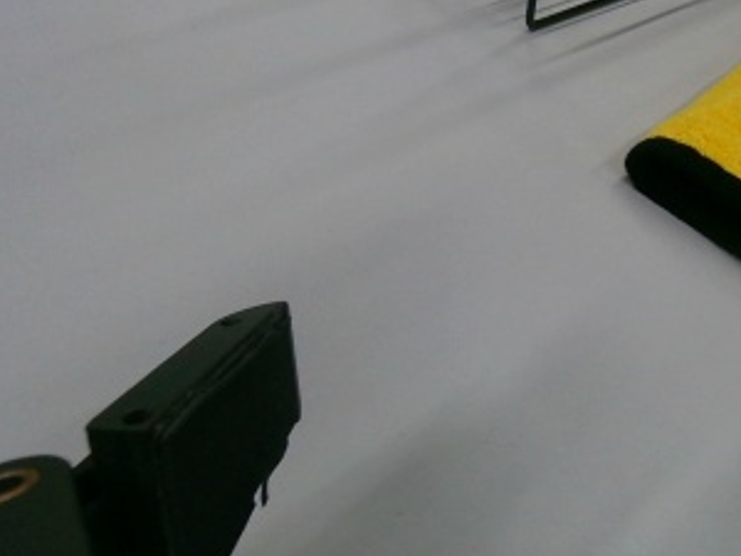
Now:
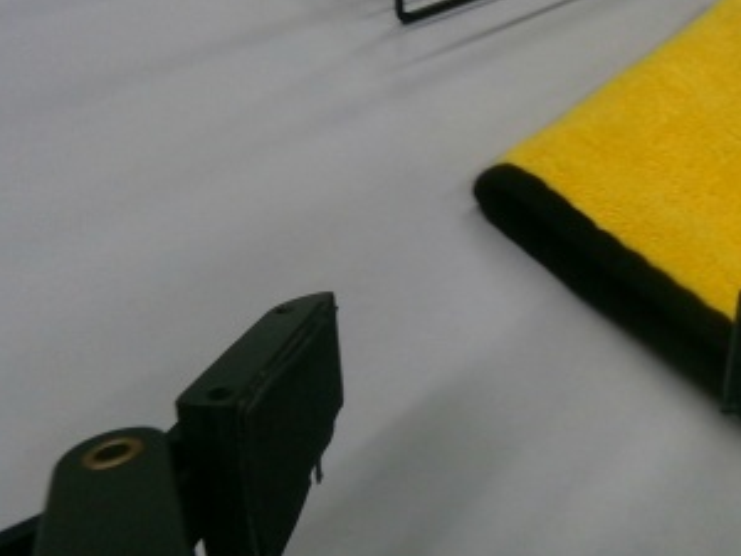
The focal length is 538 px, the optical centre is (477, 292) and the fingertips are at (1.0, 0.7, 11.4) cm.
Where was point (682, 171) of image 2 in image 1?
out of view
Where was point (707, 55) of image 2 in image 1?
out of view
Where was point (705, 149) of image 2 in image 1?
out of view
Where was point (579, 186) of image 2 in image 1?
[727, 154]
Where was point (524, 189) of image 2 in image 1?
[680, 156]
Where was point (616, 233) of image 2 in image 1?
out of view
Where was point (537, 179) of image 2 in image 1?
[690, 147]
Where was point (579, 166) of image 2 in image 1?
[723, 138]
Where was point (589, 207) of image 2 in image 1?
[739, 171]
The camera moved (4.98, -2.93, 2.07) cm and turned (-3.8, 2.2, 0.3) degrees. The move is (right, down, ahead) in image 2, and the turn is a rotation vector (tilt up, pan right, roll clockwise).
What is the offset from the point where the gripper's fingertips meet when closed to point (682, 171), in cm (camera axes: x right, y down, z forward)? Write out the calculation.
In image 1: out of view, so can't triangulate
Estimated depth ~ 18.7 cm
Right of the camera = (x - centre x) * depth / focal length = (682 - 477) * 18.7 / 538 = 7.1 cm
Down from the camera = (y - centre y) * depth / focal length = (171 - 292) * 18.7 / 538 = -4.2 cm
Offset = (right, down, depth) - fingertips = (7.1, -4.2, 18.7) - (1.0, 0.7, 11.4) = (6.1, -4.9, 7.3) cm
Would the fingertips close on that exact spot? no
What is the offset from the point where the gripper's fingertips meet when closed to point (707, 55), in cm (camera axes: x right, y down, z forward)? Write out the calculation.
In image 1: out of view, so can't triangulate
Estimated depth ~ 22.4 cm
Right of the camera = (x - centre x) * depth / focal length = (707 - 477) * 22.4 / 538 = 9.6 cm
Down from the camera = (y - centre y) * depth / focal length = (55 - 292) * 22.4 / 538 = -9.9 cm
Offset = (right, down, depth) - fingertips = (9.6, -9.9, 22.4) - (1.0, 0.7, 11.4) = (8.6, -10.6, 11.0) cm
Would the fingertips close on that exact spot? no
